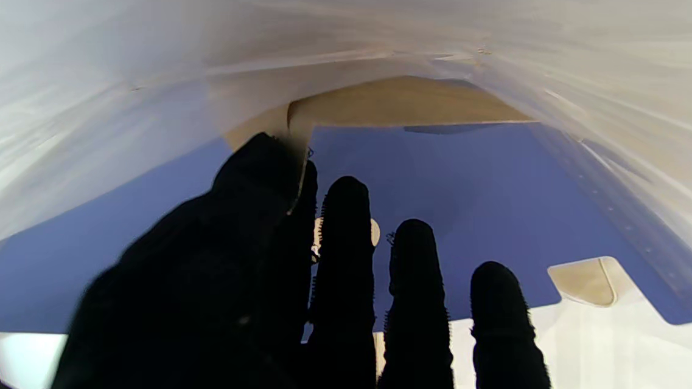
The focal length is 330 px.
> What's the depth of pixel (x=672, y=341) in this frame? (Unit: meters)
0.294 m
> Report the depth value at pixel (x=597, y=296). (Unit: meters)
0.331 m
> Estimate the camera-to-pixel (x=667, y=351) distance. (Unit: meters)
0.296 m
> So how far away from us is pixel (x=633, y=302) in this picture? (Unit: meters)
0.312 m
